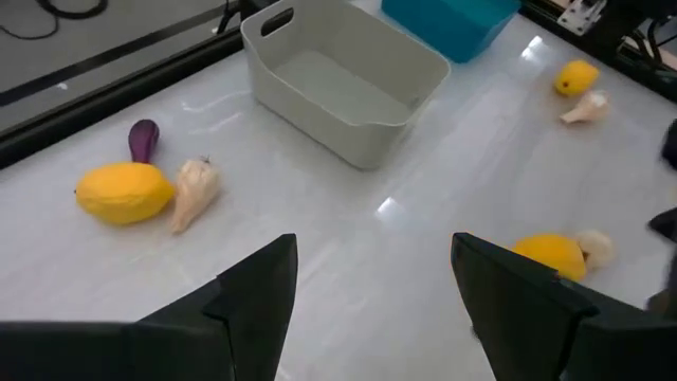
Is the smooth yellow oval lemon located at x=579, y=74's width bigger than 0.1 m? no
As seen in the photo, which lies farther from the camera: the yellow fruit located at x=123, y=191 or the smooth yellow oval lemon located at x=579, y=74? the smooth yellow oval lemon
